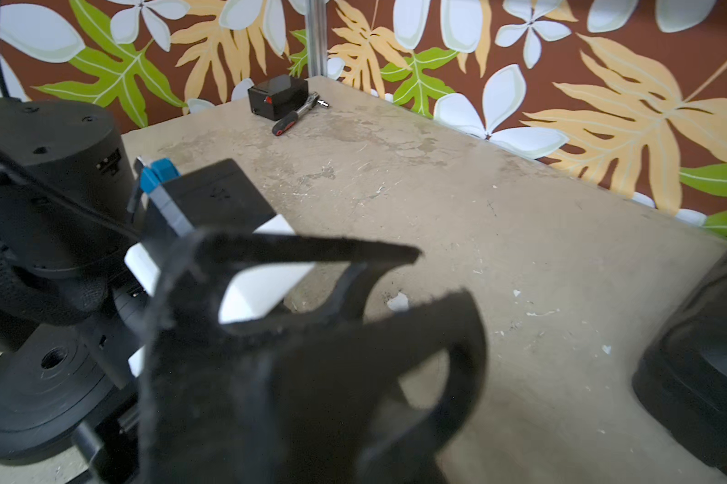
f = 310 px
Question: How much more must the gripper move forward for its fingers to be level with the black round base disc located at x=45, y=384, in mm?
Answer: 83 millimeters

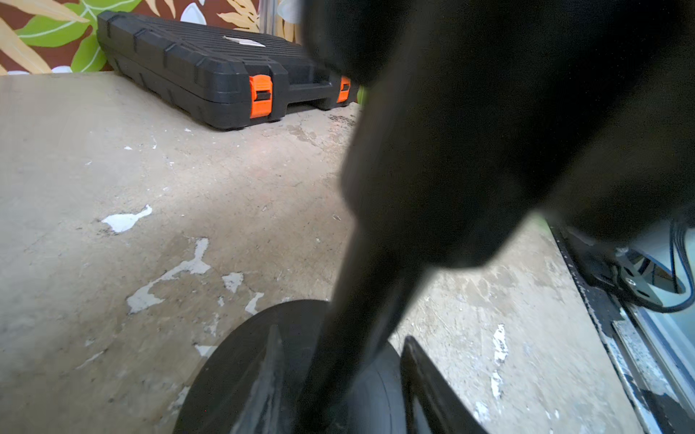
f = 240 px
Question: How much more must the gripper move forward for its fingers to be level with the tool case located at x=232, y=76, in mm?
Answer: 268 millimeters

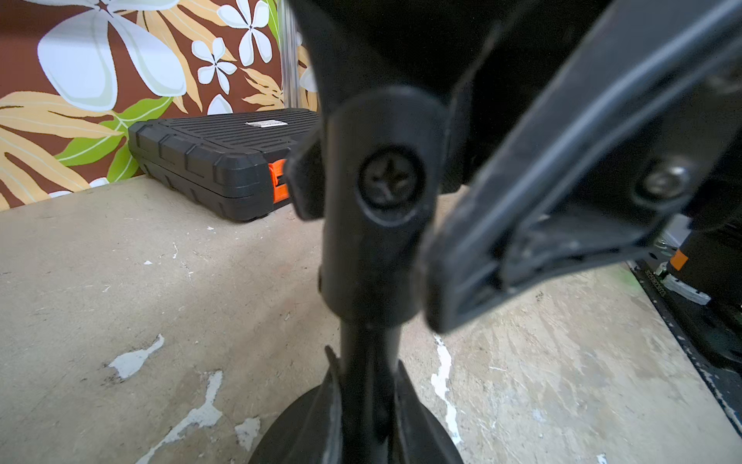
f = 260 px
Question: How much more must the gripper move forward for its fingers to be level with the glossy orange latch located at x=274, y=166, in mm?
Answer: 262 millimeters

